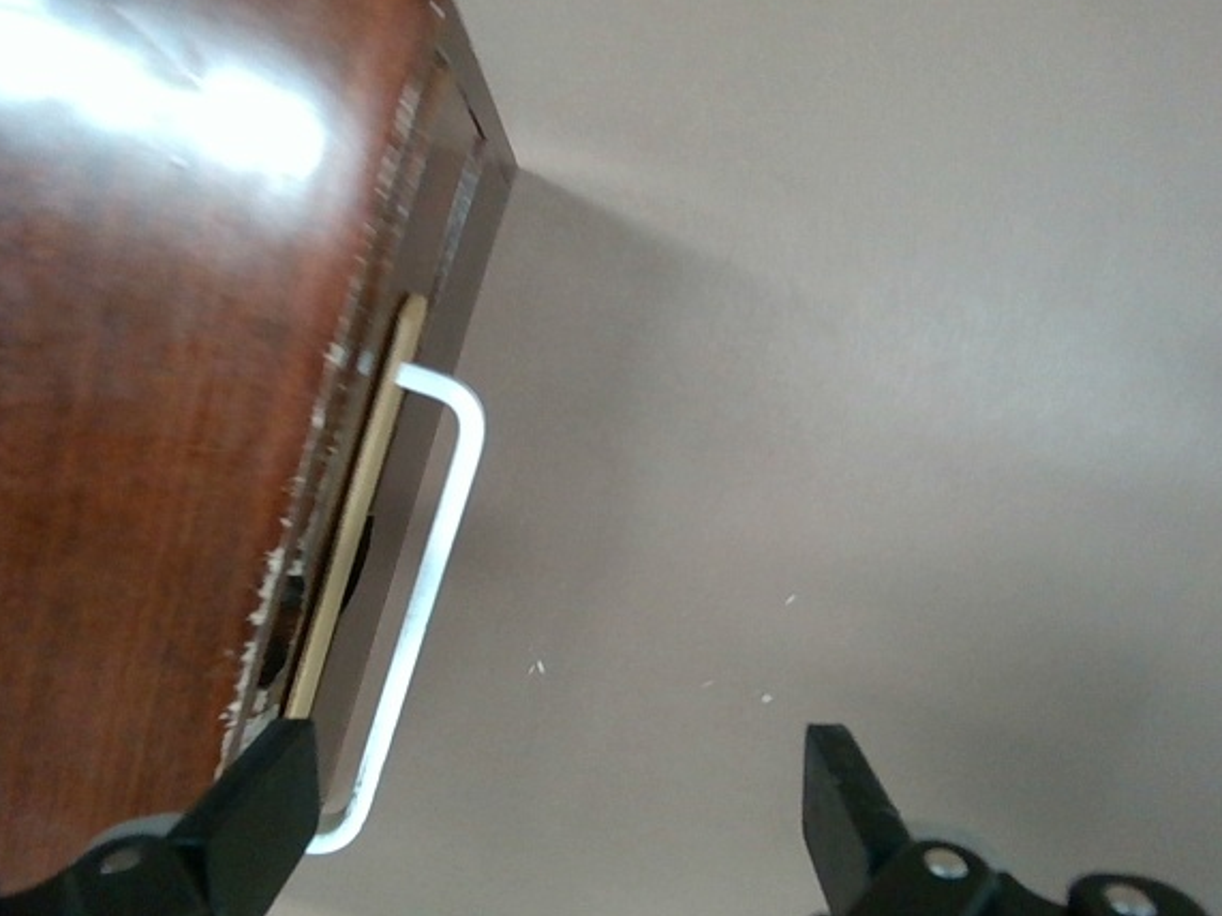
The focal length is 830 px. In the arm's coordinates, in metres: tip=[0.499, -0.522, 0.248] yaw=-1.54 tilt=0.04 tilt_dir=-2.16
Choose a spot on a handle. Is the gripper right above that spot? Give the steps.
Handle: at (426, 382)
Spot straight below the gripper: (573, 519)
Error right in the picture ~ -0.042 m
Error up in the picture ~ 0.074 m
Picture right, in the arm's axes = (cos(yaw), sin(yaw)) = (cos(-1.54), sin(-1.54)) = (0.031, -1.000)
Picture up, in the arm's axes = (-sin(yaw), cos(yaw)) = (1.000, 0.031)
Move = error right * picture right + error up * picture up = -0.042 * (0.031, -1.000) + 0.074 * (1.000, 0.031) = (0.073, 0.044) m
New position = tip + move = (0.499, -0.522) + (0.073, 0.044) = (0.572, -0.478) m
Length of the move = sqrt(0.073**2 + 0.044**2) = 0.085 m
Lined up (within 0.02 m)? 0.085 >= 0.02, so no
